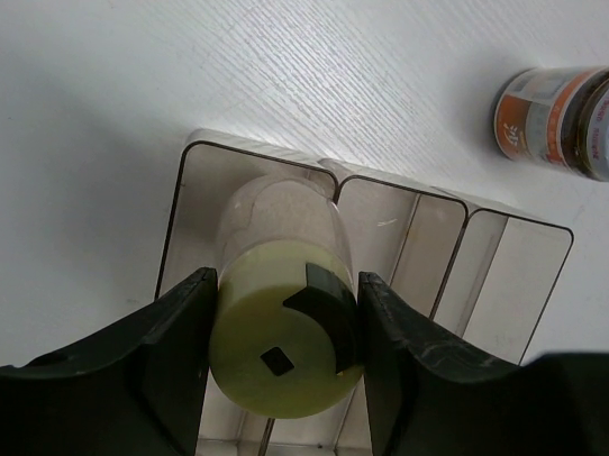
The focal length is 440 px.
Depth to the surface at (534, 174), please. 31.9 cm
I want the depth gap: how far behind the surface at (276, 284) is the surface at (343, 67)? 15.2 cm
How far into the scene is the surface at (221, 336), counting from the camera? 11.9 cm
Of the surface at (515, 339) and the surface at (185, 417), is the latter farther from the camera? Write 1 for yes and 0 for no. 0
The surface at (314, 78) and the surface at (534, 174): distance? 17.7 cm
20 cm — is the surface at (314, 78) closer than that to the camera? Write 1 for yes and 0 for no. 0
